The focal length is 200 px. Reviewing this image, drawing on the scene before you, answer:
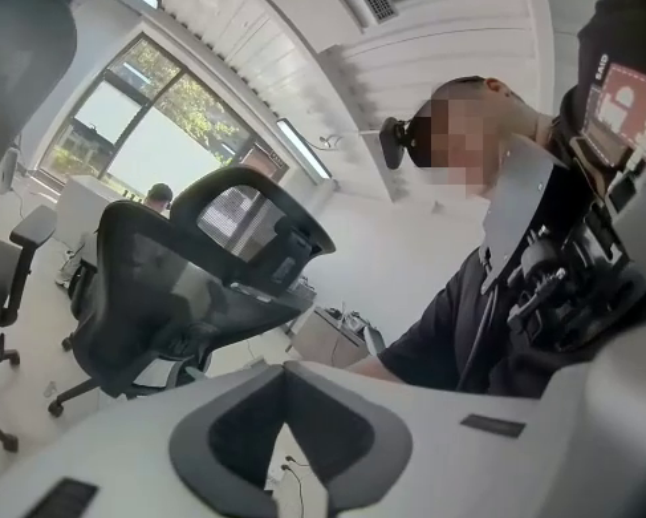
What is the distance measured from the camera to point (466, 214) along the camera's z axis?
3.92m

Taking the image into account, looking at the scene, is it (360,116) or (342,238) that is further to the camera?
(342,238)

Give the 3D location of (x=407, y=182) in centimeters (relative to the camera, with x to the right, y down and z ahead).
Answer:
(195.3, -171.0, 428.7)

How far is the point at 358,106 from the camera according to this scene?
3.01 m

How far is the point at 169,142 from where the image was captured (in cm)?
330.2

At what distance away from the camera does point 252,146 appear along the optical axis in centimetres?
476.0

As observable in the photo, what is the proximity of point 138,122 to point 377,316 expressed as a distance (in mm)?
6704

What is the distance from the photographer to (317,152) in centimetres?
486.4

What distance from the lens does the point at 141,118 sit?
104.00 inches

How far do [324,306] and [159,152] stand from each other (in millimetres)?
5382

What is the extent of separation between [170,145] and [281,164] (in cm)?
310.3

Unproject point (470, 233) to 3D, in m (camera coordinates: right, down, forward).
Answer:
(3.076, -0.527, 3.760)

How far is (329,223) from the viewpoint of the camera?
5.77 meters

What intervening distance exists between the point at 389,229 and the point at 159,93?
619.9cm

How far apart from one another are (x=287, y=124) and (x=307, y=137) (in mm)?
1231

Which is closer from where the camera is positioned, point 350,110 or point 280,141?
point 350,110

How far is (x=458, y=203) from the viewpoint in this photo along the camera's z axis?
390.8 cm

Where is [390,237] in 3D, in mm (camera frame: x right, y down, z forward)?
(1597, -511, 4649)

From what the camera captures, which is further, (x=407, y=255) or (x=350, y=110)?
(x=407, y=255)

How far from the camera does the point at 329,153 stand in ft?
15.41

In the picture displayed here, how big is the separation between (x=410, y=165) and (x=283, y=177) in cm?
357.2
